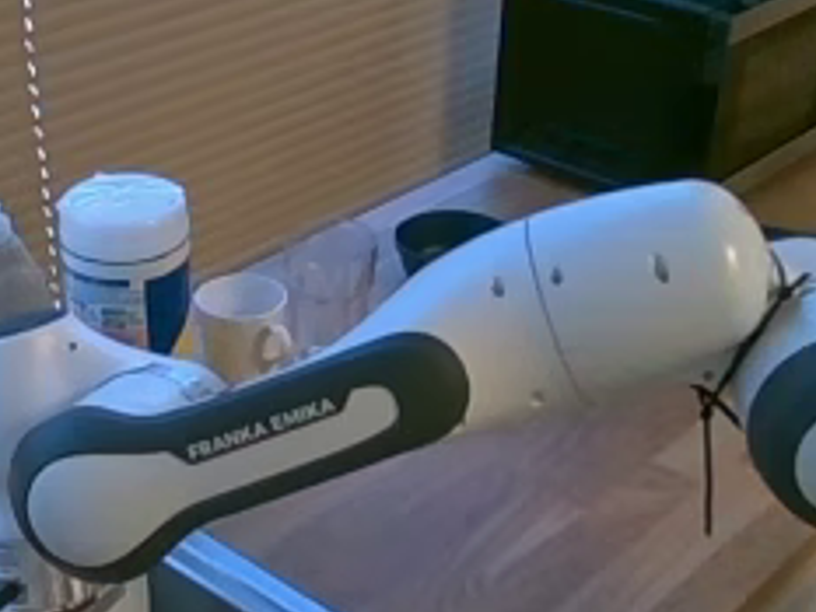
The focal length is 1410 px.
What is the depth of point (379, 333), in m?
0.74
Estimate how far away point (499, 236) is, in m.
0.77
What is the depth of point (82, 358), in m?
0.86
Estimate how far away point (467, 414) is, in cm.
74.5
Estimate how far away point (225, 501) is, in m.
0.75
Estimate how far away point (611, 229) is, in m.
0.73
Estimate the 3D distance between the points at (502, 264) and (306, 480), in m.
0.16
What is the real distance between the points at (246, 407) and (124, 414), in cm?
7.6
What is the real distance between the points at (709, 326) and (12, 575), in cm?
44.0
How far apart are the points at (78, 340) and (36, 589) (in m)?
0.16
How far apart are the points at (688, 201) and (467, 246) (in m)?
0.12
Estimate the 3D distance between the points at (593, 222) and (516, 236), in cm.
4.2
